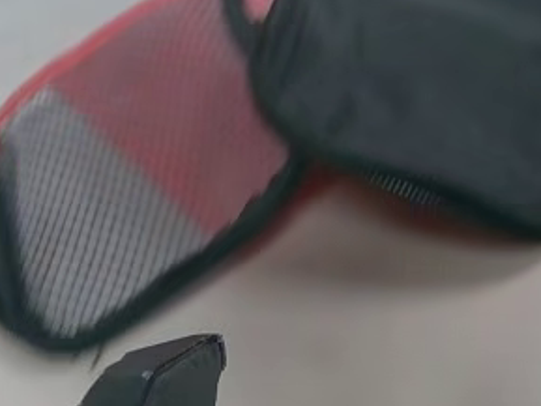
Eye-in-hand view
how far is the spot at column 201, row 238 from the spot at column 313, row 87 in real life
Approximately 5.2 cm.
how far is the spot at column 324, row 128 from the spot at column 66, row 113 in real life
Approximately 7.9 cm.
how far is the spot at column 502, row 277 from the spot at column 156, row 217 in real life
Approximately 9.6 cm.
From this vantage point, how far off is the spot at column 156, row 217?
Approximately 20.8 cm.
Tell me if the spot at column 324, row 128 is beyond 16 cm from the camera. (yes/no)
Yes.
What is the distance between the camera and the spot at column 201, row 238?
Approximately 20.3 cm.
